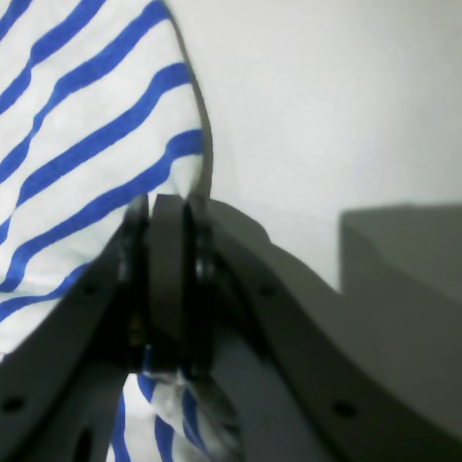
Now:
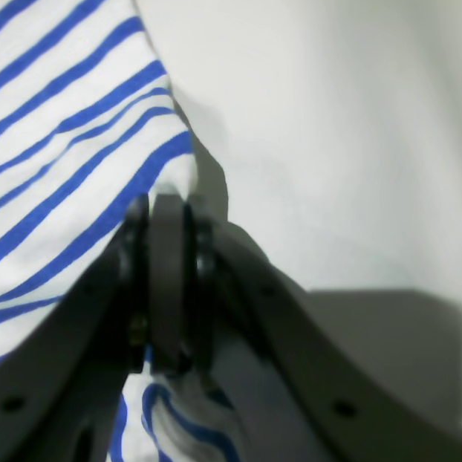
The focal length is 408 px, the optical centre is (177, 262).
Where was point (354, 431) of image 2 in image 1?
on the gripper
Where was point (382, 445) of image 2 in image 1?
on the gripper
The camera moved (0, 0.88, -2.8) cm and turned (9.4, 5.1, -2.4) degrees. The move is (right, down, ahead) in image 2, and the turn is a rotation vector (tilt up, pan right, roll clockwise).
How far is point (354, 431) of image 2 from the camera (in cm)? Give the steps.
In image 1: it moves with the camera, so can't triangulate
Depth ≈ 5.4 cm
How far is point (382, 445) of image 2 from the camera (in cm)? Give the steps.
In image 1: it moves with the camera, so can't triangulate
Depth ≈ 5.2 cm
